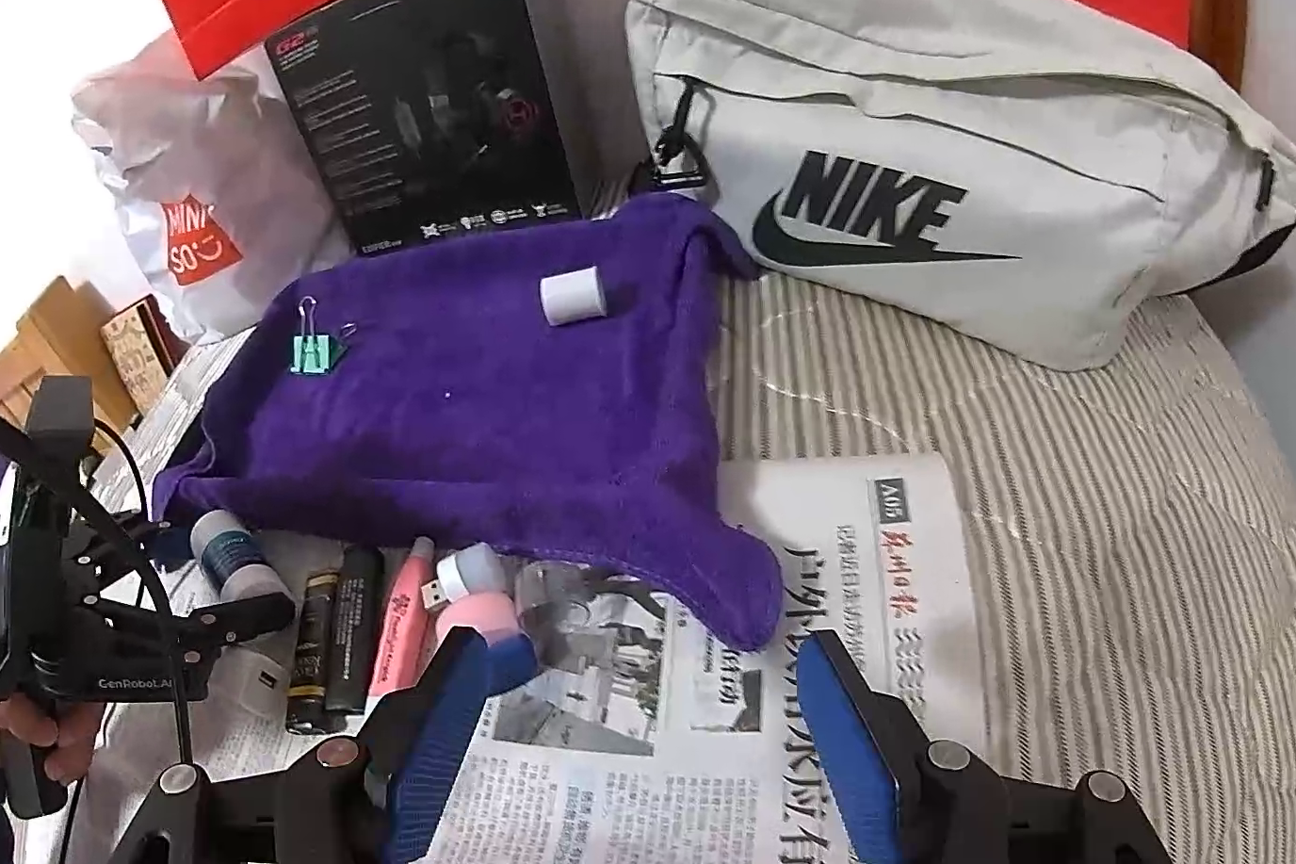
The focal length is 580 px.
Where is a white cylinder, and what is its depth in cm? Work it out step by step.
Position in the image: (571, 297)
Opposite edges: (542, 305), (604, 290)
Apparent size = sqrt((604 - 542)^2 + (305 - 290)^2) = 64 px
Physical size ≈ 3.5 cm
Depth = focal length * physical size / apparent size = 580 * 3.5 / 64 = 31.7 cm
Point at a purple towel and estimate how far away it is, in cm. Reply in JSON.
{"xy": [466, 420], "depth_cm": 28.9}
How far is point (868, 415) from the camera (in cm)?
25.4
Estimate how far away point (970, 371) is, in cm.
25.9
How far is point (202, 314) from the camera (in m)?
0.403
